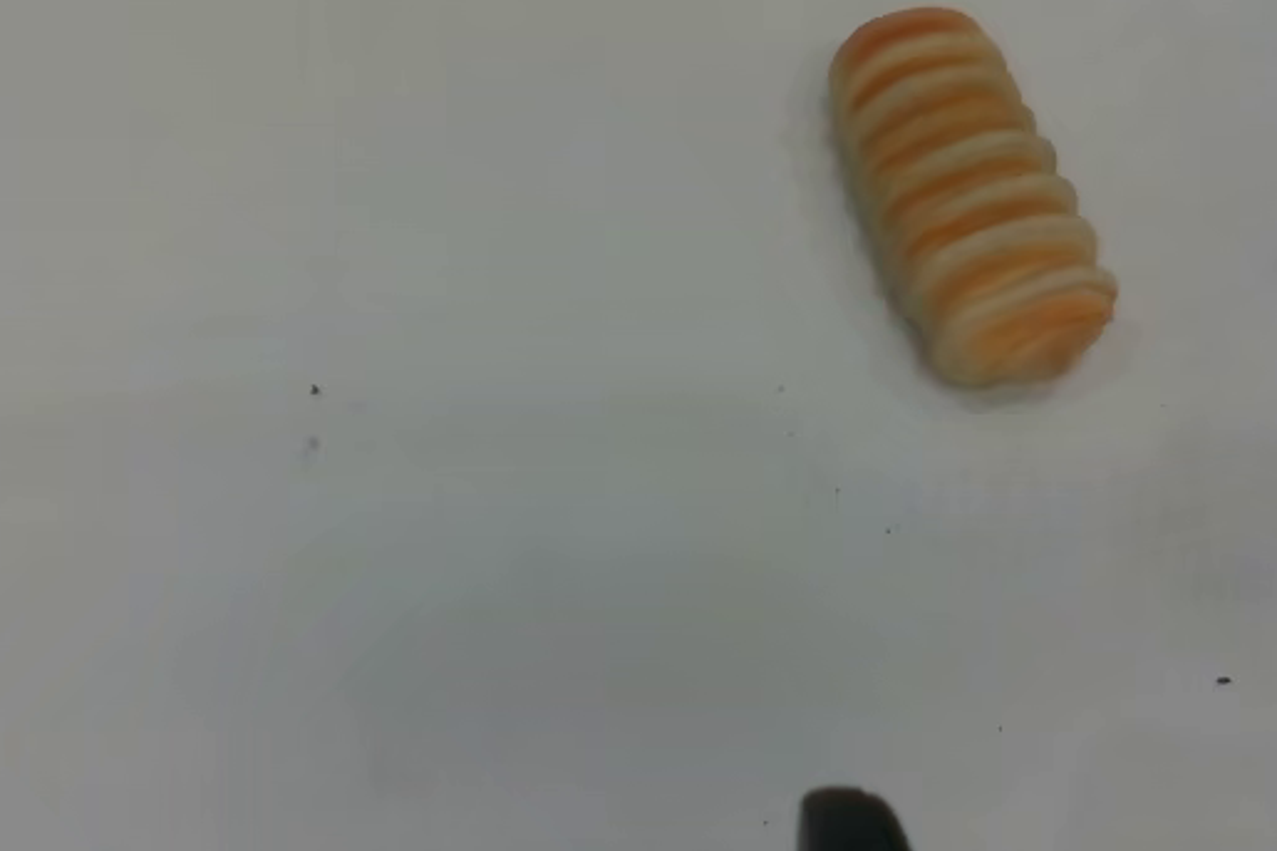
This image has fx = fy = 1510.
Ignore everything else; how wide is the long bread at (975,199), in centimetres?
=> 6.6
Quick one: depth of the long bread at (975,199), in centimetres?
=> 49.1
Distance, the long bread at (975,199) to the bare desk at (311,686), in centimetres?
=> 26.1
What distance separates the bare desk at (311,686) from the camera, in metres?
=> 0.460
